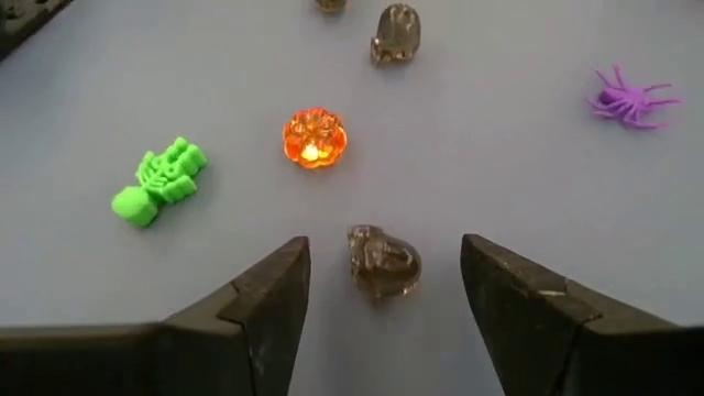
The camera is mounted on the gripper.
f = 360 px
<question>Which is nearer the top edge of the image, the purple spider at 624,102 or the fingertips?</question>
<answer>The purple spider at 624,102 is closer to the top edge than the fingertips.</answer>
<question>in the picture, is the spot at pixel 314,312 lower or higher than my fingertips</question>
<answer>In the picture, the spot at pixel 314,312 appears lower than the fingertips.</answer>
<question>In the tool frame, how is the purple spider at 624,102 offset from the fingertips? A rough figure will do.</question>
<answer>It's 0.10 m right, 0.04 m up and 0.05 m forward in the gripper's frame.</answer>
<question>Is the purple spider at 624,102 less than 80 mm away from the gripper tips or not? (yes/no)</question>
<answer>no</answer>
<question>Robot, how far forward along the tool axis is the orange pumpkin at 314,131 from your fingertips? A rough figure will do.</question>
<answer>Approximately 0.04 m.</answer>
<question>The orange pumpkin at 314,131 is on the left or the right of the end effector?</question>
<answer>The orange pumpkin at 314,131? left.</answer>
